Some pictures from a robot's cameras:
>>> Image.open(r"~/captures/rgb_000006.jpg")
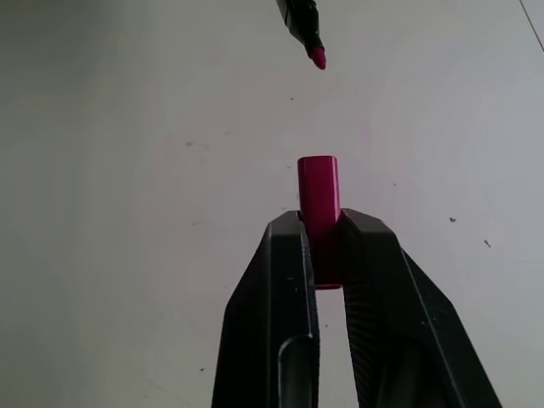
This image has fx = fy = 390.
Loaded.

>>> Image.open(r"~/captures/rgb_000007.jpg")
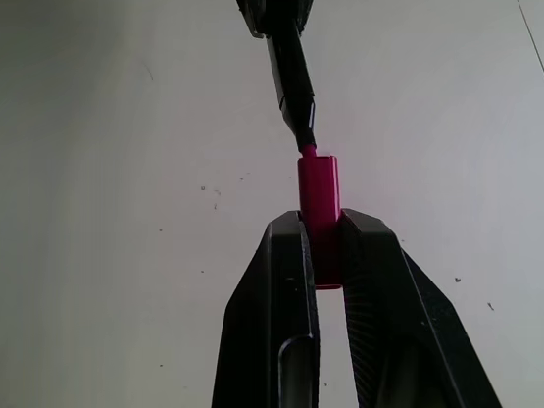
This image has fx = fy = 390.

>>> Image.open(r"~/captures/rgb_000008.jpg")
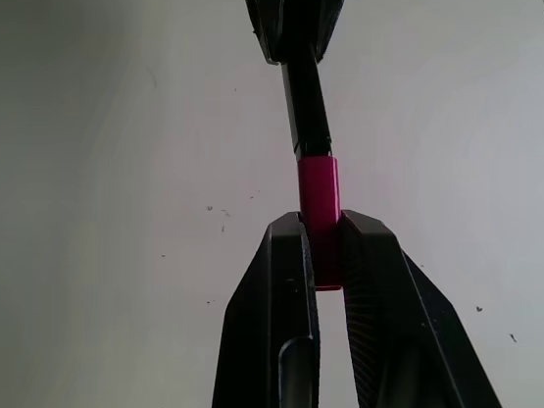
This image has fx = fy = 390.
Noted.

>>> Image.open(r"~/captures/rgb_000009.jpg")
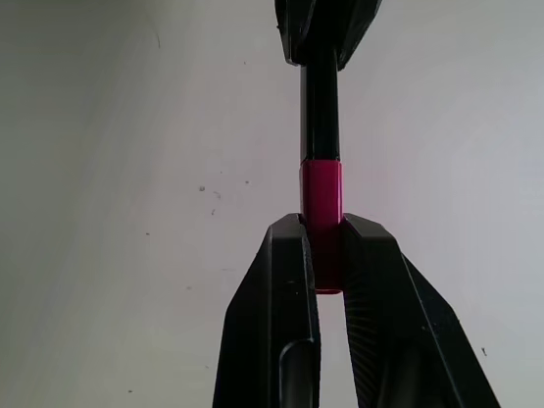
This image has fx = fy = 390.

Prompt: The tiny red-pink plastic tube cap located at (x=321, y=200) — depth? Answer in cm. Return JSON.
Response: {"result_cm": 9.5}

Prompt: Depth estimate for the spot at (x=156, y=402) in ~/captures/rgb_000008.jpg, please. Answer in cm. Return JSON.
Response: {"result_cm": 12.7}

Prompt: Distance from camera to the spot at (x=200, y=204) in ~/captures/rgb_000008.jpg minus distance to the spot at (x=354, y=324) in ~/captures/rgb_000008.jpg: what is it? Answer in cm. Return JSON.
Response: {"result_cm": 8.8}

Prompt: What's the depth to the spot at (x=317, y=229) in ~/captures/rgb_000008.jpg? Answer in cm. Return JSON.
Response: {"result_cm": 9.4}

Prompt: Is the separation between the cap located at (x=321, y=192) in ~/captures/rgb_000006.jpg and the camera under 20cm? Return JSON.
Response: {"result": true}

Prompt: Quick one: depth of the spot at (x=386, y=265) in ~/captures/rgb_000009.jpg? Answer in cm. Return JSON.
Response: {"result_cm": 7.2}

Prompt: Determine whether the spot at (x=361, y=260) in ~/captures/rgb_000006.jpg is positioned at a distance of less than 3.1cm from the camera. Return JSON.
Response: {"result": false}

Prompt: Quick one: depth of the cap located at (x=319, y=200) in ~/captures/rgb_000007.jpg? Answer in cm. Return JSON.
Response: {"result_cm": 9.6}

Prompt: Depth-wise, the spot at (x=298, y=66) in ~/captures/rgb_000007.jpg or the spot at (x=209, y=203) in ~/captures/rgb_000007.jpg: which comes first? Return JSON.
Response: {"result": "spot at (x=298, y=66) in ~/captures/rgb_000007.jpg"}

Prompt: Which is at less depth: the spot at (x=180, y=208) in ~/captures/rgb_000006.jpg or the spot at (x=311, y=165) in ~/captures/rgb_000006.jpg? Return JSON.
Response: {"result": "spot at (x=311, y=165) in ~/captures/rgb_000006.jpg"}

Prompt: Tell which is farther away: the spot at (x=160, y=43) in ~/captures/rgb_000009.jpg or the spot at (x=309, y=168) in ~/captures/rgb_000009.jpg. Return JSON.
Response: {"result": "spot at (x=160, y=43) in ~/captures/rgb_000009.jpg"}

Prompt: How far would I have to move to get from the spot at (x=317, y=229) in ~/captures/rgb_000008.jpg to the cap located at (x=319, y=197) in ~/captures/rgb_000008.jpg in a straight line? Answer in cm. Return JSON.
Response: {"result_cm": 0.8}

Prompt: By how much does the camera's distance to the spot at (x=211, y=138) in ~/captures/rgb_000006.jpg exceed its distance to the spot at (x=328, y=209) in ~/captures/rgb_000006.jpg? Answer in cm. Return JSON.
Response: {"result_cm": 9.3}

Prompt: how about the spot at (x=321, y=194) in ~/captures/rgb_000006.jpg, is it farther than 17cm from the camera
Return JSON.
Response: {"result": false}

